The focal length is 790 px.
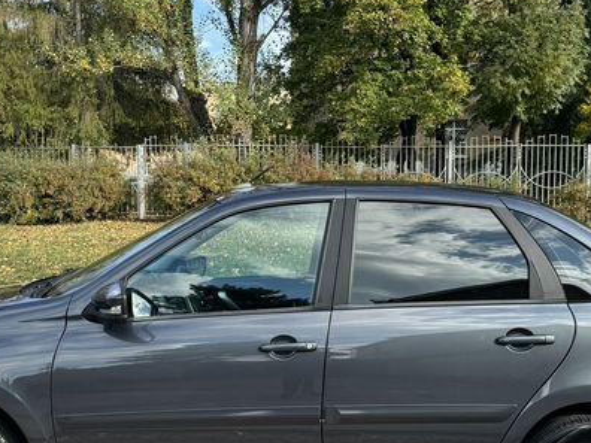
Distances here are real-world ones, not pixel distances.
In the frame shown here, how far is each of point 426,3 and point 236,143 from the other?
6813mm

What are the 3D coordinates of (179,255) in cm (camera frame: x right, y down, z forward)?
(-54, 16, 372)

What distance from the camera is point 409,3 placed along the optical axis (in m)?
21.1

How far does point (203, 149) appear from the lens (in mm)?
19402

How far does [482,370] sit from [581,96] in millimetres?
23513

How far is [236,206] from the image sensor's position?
12.5ft

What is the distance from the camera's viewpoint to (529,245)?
3718mm

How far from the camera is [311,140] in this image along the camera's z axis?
24265mm

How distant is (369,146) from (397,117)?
2.43 meters

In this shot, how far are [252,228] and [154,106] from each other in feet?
82.1

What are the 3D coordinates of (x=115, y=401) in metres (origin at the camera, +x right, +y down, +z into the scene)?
(-0.80, 0.80, 3.50)

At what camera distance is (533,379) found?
11.5 ft

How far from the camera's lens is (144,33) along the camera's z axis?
24180 millimetres

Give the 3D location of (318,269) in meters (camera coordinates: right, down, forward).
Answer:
(0.11, 0.22, 3.66)

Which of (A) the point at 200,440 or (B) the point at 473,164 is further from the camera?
(B) the point at 473,164

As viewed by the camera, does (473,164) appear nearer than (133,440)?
No

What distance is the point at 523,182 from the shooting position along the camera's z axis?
1892 centimetres

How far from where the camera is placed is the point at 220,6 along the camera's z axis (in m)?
25.0

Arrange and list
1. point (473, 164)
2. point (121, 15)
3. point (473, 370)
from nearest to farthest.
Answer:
point (473, 370) < point (473, 164) < point (121, 15)

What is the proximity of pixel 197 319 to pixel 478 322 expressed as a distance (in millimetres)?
1266

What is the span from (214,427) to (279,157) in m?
15.5

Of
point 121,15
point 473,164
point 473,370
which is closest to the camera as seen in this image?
point 473,370
